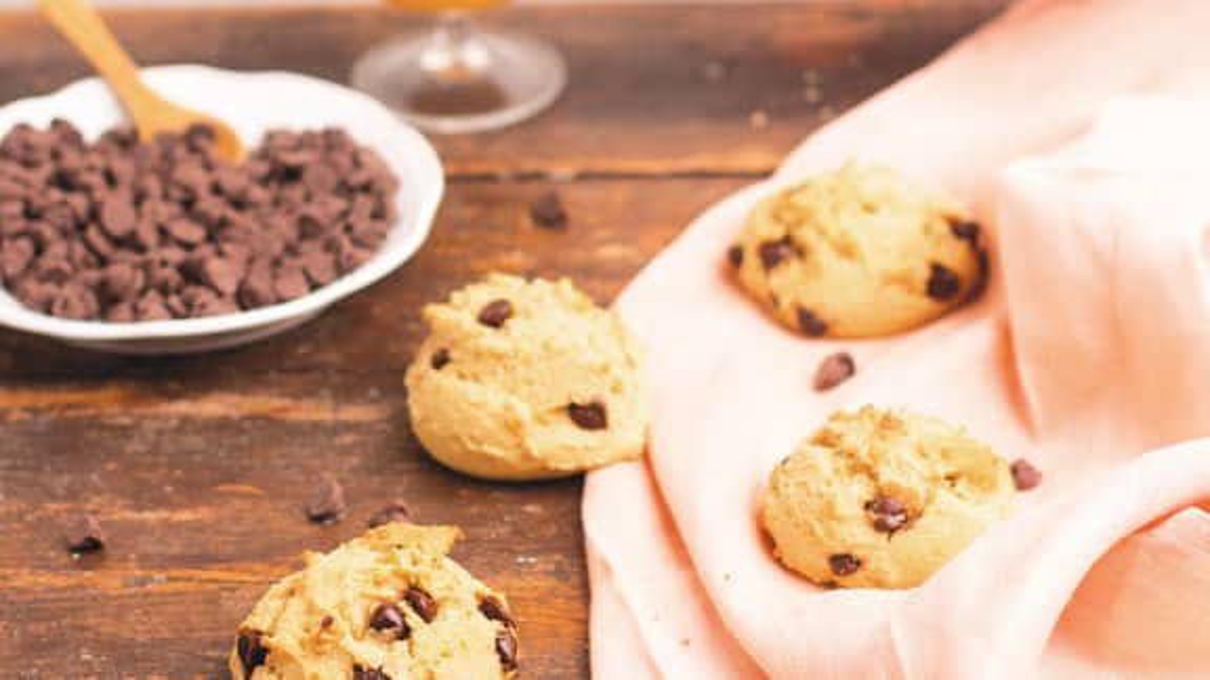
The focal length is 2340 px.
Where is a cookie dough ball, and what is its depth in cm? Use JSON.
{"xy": [858, 255], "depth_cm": 48.9}
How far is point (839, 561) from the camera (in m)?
0.43
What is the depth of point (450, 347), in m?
0.47
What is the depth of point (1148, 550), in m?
0.41
